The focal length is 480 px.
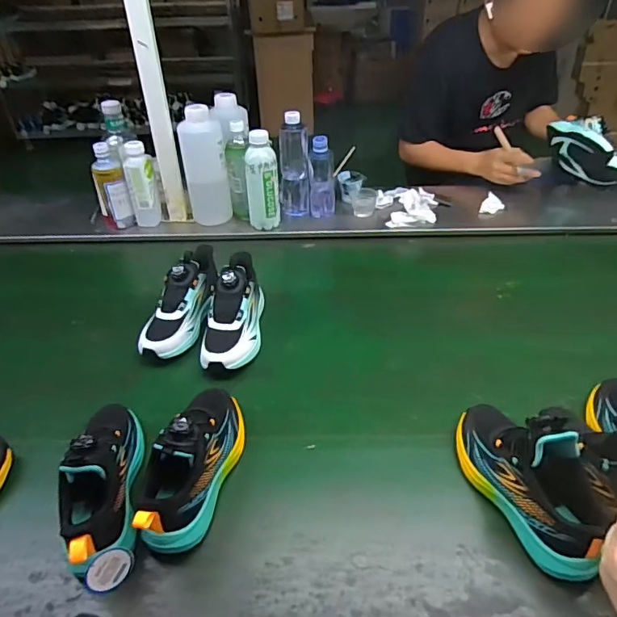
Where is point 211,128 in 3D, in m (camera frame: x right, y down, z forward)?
(-0.201, -0.373, 0.987)

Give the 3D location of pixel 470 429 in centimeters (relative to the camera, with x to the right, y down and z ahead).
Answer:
(21.1, 15.7, 62.1)

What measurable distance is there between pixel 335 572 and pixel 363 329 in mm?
443

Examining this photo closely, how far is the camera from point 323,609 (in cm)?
49.6

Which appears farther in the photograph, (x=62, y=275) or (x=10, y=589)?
(x=62, y=275)

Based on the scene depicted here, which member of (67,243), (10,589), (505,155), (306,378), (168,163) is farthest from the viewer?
(67,243)

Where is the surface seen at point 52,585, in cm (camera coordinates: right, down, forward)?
(-27.7, 29.9, 51.6)

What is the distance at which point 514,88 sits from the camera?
1288 mm

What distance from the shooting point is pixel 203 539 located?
554 mm

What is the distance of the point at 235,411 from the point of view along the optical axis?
653 mm

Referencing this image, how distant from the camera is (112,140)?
3.416 feet

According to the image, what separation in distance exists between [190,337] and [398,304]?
0.51m

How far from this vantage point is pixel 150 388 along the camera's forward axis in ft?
2.43

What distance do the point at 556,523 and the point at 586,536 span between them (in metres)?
0.03

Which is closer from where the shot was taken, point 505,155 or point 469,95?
point 505,155

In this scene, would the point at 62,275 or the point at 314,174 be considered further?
the point at 62,275

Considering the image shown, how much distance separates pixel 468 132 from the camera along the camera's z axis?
1316 mm

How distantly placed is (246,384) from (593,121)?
0.98 m

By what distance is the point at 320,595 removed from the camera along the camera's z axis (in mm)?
503

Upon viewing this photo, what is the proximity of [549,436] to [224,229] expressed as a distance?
2.678 ft

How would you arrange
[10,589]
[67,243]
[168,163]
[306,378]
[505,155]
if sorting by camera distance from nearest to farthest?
[10,589] < [306,378] < [168,163] < [505,155] < [67,243]

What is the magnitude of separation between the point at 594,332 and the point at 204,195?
89.6 cm

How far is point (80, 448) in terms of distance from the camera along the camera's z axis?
1.719ft
